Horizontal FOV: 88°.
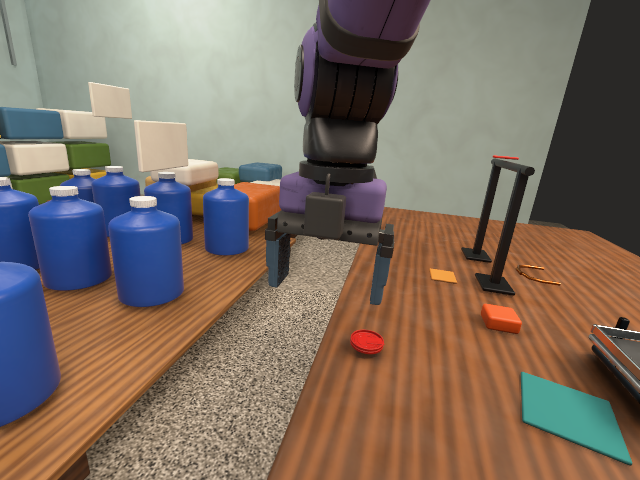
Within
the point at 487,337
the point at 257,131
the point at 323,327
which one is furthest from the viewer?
the point at 257,131

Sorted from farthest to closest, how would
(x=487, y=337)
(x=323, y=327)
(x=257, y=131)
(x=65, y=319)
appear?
(x=257, y=131) > (x=323, y=327) > (x=65, y=319) > (x=487, y=337)

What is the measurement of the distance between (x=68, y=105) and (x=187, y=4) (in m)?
2.323

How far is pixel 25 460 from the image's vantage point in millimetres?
900

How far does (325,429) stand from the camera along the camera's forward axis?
0.329 metres

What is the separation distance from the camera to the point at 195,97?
4.221 meters

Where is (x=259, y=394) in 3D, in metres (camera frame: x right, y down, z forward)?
(-0.257, 0.657, 1.401)

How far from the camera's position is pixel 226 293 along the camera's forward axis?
1.863 metres

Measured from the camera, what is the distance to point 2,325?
3.007 feet

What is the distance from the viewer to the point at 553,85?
3.322 meters

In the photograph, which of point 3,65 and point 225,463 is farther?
point 3,65

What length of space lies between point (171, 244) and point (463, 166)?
327.0 centimetres

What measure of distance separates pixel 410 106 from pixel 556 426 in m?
3.810

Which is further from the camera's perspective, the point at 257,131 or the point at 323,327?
the point at 257,131

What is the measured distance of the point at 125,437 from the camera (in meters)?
1.170

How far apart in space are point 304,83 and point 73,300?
1935mm

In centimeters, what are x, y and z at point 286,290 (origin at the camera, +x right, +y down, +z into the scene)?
(-23.5, 35.4, 231.4)

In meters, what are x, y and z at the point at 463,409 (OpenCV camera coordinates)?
(0.159, 0.188, 0.366)

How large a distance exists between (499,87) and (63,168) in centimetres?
478.4

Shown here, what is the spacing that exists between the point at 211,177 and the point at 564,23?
368.4cm

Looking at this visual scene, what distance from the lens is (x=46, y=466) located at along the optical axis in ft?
2.917

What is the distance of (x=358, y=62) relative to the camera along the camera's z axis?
24.0cm

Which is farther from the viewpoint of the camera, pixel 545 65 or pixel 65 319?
pixel 545 65
